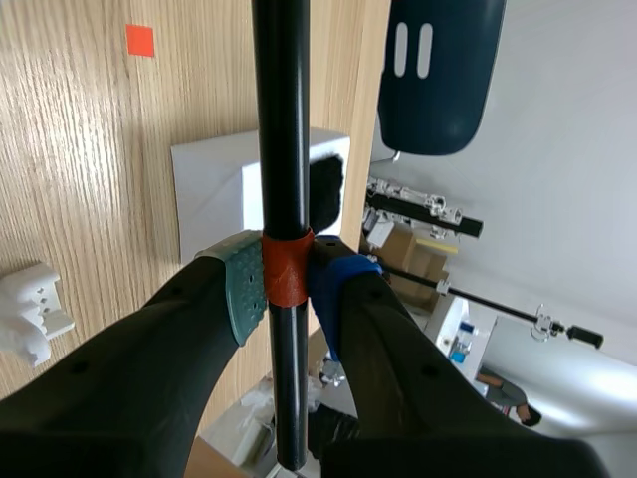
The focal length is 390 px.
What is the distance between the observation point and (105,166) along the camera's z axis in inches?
10.69

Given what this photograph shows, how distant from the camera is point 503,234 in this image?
2021mm

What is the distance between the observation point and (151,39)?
0.272 m

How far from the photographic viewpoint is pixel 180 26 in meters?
0.287

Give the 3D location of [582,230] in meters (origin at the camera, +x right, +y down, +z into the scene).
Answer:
(1.147, -0.028, 1.711)

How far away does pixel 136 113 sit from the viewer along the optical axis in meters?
0.279

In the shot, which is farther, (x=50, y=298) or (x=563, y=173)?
(x=563, y=173)

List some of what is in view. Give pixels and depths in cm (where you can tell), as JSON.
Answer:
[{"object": "orange-red band", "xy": [287, 272]}, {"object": "small white bracket", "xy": [30, 314], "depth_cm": 22.9}]

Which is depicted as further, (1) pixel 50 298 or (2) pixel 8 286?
(1) pixel 50 298

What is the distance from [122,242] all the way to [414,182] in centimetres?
187.6

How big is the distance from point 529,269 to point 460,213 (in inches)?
27.20

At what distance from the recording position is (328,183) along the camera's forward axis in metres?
0.364

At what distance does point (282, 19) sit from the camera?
9.1 cm

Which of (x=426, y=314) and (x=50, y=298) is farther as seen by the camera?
(x=426, y=314)

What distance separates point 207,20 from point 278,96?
0.853 feet

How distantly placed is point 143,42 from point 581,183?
5.538 ft

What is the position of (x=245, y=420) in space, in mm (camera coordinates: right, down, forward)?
(-404, 938, 1973)

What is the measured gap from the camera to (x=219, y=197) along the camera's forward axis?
294 millimetres
